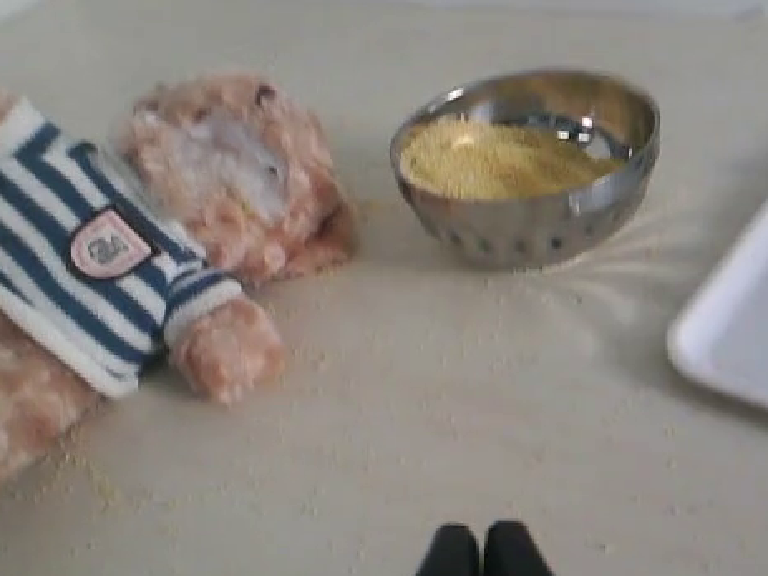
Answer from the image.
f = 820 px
Input: Is the steel bowl at (594, 112) wider than a width of 6 centimetres? (Y/N)
Output: Y
Input: Should the steel bowl at (594, 112) be moved right or left so that it lands in the horizontal middle of the photo?
Output: Left
